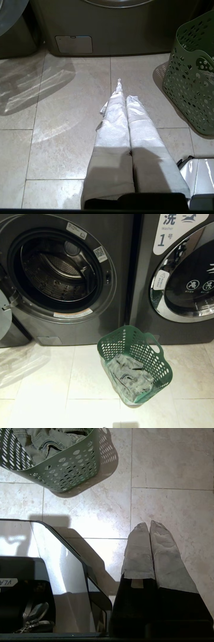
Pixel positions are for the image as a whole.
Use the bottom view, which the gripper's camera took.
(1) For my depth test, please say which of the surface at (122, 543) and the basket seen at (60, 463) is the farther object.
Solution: the surface at (122, 543)
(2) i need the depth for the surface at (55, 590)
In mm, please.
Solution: 499 millimetres
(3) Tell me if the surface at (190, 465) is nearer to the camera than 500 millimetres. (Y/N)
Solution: N
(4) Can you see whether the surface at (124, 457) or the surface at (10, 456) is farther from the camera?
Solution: the surface at (124, 457)
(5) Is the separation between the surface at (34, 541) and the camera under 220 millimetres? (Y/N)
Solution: N
